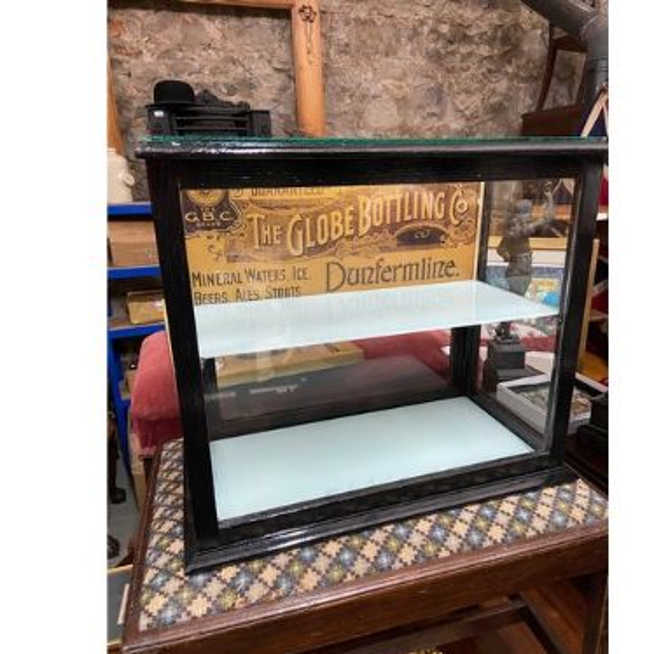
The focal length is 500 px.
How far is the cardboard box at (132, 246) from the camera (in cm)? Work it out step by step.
Edges: (108, 243), (156, 243)
Actual size ~ 19.5 cm
Size in the image = 156 - 108 = 48 px
Depth = focal length * actual size / size in the image = 500 * 19.5 / 48 = 203.1 cm
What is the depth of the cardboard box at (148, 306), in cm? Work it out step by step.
Edges: (126, 307), (165, 307)
Actual size ~ 17.1 cm
Size in the image = 165 - 126 = 39 px
Depth = focal length * actual size / size in the image = 500 * 17.1 / 39 = 219.2 cm
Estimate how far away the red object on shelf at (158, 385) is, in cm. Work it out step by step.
Edges: (146, 337), (158, 446)
Actual size ~ 27.6 cm
Size in the image = sqrt((158 - 146)**2 + (446 - 337)**2) = 110 px
Depth = focal length * actual size / size in the image = 500 * 27.6 / 110 = 125.5 cm
